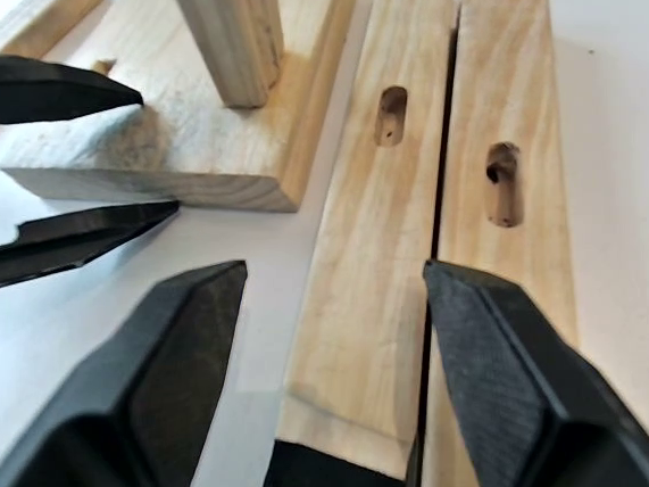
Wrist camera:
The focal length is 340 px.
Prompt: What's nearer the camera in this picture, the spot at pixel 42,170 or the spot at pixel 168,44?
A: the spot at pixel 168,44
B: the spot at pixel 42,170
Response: B

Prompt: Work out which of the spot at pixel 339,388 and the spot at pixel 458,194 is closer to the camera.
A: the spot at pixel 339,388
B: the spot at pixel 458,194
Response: A

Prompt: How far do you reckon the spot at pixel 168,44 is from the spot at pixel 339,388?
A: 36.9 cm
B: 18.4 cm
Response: B

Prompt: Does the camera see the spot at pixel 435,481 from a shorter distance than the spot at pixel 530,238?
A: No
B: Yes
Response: B

